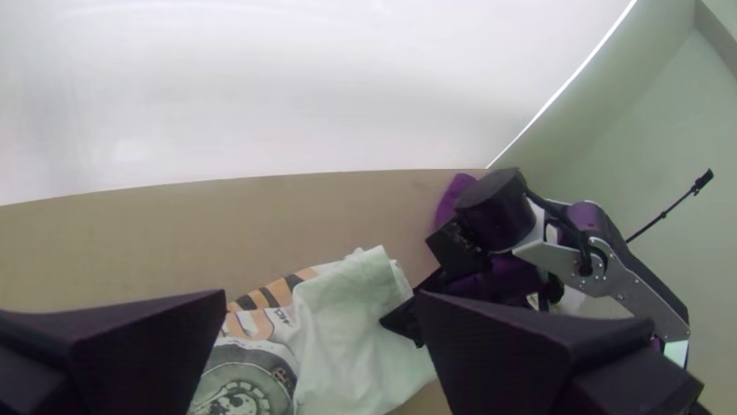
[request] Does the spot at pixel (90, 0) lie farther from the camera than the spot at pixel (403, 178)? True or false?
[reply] false
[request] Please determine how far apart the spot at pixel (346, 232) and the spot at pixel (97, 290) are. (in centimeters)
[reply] Approximately 37.9 centimetres.
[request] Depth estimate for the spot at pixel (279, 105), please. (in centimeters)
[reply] Estimated at 54.6 centimetres.
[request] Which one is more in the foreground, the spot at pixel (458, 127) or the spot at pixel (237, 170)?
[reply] Closer: the spot at pixel (237, 170)
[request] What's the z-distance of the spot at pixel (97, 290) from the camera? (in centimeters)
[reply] Estimated at 27.9 centimetres.
